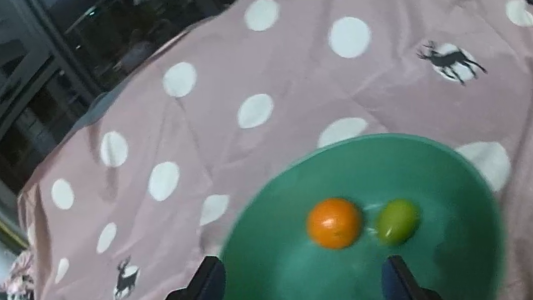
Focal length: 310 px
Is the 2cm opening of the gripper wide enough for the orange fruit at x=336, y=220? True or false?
false
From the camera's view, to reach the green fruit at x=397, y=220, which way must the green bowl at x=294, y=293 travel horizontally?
right
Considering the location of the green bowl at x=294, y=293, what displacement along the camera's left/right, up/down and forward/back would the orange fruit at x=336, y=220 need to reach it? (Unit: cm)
left 3.6 / down 6.7 / forward 0.5
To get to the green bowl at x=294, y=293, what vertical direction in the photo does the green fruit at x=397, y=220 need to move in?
down
